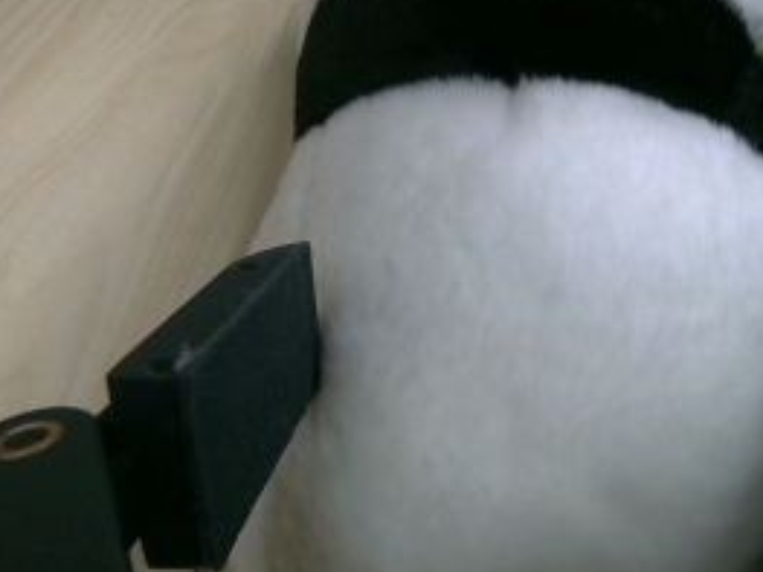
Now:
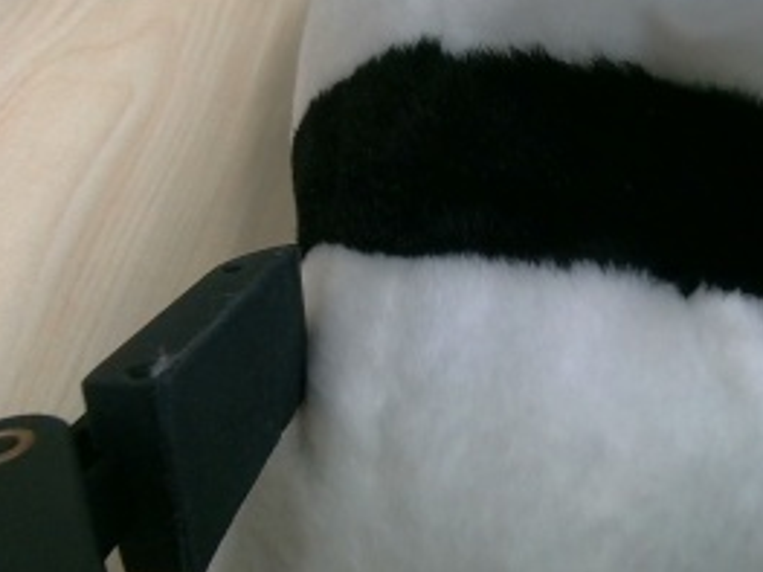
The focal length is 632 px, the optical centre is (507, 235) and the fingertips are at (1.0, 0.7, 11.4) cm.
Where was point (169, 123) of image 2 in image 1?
[245, 116]
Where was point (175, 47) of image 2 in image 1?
[249, 55]
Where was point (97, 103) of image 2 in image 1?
[187, 99]
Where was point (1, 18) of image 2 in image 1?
[108, 32]
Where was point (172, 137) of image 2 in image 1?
[248, 127]
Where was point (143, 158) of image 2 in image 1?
[225, 143]
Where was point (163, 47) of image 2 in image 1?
[240, 56]
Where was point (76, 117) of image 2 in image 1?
[170, 110]
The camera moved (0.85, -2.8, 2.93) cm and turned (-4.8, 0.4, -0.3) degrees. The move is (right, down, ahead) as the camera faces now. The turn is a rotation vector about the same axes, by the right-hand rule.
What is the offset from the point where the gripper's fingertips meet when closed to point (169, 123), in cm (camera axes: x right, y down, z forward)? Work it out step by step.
Match in image 1: (245, 116)
Lens distortion: small
Corrected for the turn = (245, 116) rotated by (4.8, -0.4, 0.3) degrees = (235, 58)
Parallax in x = 235 - 169 = 66 px
Pixels from centre = 235 - 507 = -272 px
Depth = (focal length * move right - pixels from centre * move ahead) / parallax = (632 * 0.85 - (-272) * 2.93) / 66 = (537.2 - (-796.96)) / 66 = 1334.16 / 66 = 20.2 cm
Right of the camera = (x - centre x) * depth / focal length = (169 - 507) * 20.2 / 632 = -10.8 cm
Down from the camera = (y - centre y) * depth / focal length = (123 - 235) * 20.2 / 632 = -3.6 cm
From the fingertips = (right, down, depth) - fingertips = (-10.8, -3.6, 20.2) - (1.0, 0.7, 11.4) = (-11.8, -4.3, 8.8) cm
Between the fingers? no
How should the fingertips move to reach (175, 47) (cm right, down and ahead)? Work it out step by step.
Match in image 1: (249, 55)
Lens distortion: small
Corrected for the turn = (249, 55) rotated by (4.8, -0.4, 0.3) degrees = (238, -6)
Parallax in x = 238 - 175 = 63 px
Pixels from centre = 238 - 507 = -269 px
Depth = (focal length * move right - pixels from centre * move ahead) / parallax = (632 * 0.85 - (-269) * 2.93) / 63 = (537.2 - (-788.17)) / 63 = 1325.37 / 63 = 21.0 cm
Right of the camera = (x - centre x) * depth / focal length = (175 - 507) * 21.0 / 632 = -11.0 cm
Down from the camera = (y - centre y) * depth / focal length = (47 - 235) * 21.0 / 632 = -6.2 cm
From the fingertips = (right, down, depth) - fingertips = (-11.0, -6.2, 21.0) - (1.0, 0.7, 11.4) = (-12.0, -6.9, 9.6) cm
Between the fingers? no
